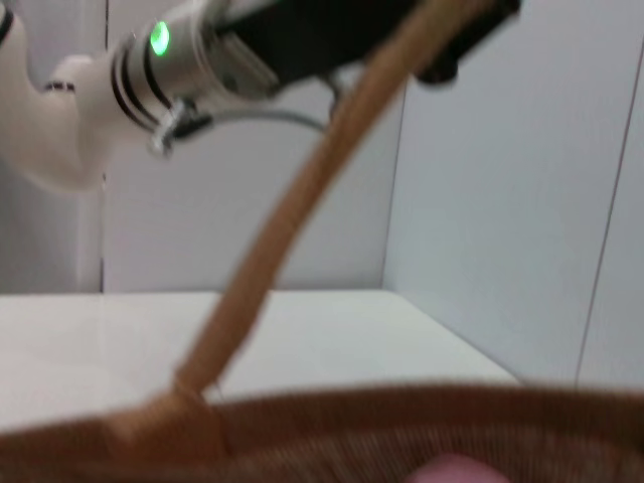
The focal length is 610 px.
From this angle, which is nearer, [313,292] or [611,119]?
[611,119]

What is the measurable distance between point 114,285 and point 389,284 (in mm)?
406

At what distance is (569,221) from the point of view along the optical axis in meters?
0.59

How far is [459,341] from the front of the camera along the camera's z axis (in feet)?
2.46

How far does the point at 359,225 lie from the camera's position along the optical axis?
36.42 inches

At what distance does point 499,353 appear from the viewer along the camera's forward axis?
0.69m

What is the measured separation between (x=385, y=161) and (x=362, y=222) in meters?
0.10

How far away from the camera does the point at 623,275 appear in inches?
20.90

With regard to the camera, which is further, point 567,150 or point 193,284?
point 193,284

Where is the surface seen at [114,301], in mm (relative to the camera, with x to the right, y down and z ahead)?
(-278, 76, 793)

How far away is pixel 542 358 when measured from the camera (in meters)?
0.62

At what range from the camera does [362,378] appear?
62.2cm

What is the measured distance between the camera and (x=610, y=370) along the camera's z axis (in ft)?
1.78

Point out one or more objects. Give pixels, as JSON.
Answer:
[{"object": "raised handle", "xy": [291, 211]}, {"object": "peach", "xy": [454, 469]}]

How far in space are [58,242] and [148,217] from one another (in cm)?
12.3

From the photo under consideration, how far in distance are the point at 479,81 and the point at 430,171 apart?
15.1cm

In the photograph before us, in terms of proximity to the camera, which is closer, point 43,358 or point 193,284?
point 43,358

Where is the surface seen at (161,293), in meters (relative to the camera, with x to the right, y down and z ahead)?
(-0.230, 0.069, 0.839)
